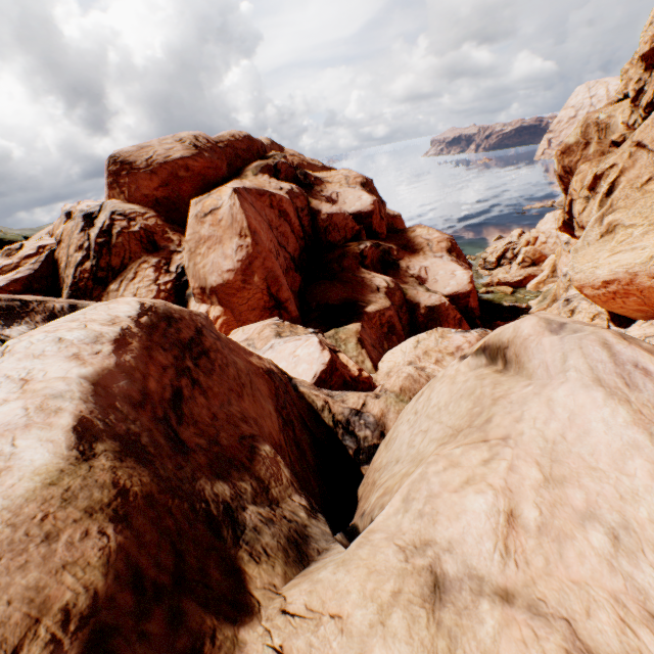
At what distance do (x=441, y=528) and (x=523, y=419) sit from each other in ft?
2.03

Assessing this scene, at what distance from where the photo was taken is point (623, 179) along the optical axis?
81.4ft

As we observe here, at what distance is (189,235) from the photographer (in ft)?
94.0

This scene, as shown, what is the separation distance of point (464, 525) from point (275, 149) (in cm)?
6055

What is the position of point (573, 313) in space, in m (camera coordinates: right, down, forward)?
(21.72, -1.21, 28.78)

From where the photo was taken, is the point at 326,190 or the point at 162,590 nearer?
the point at 162,590

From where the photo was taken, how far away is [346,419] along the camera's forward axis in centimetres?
445

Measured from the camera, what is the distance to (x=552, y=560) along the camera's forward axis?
41.1 inches

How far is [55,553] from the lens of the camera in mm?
843

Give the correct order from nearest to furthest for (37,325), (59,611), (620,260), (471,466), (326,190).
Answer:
(59,611) < (471,466) < (37,325) < (620,260) < (326,190)

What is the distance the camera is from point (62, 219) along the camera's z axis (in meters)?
42.9

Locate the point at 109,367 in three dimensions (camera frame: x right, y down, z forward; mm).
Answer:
(-1104, 205, 1663)

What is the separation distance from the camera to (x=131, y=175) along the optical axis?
33.2m

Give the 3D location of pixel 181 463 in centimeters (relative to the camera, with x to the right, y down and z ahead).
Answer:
(-67, 63, 151)

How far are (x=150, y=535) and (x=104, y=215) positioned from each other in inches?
1530

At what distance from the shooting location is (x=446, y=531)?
1.19m

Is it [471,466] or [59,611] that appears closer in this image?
[59,611]

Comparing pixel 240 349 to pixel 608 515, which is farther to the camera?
pixel 240 349

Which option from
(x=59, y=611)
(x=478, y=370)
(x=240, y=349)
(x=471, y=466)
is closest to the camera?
(x=59, y=611)

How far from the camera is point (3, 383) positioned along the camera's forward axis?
1.42 meters

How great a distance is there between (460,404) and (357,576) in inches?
46.2

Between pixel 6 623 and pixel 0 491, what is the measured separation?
368 mm

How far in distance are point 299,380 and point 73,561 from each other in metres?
4.41
